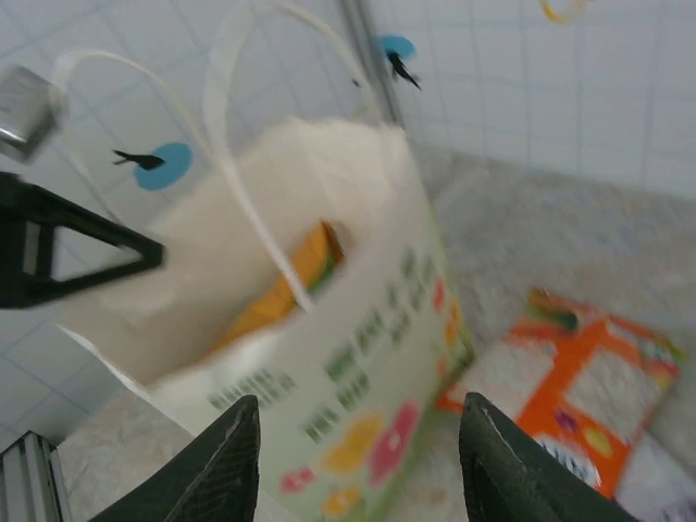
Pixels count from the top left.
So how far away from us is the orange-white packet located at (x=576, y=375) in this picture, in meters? 0.329 meters
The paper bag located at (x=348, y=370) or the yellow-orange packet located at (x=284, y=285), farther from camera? The yellow-orange packet
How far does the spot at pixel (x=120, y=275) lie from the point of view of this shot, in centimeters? 25.5 centimeters
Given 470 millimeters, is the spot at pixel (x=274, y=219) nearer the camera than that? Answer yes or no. Yes
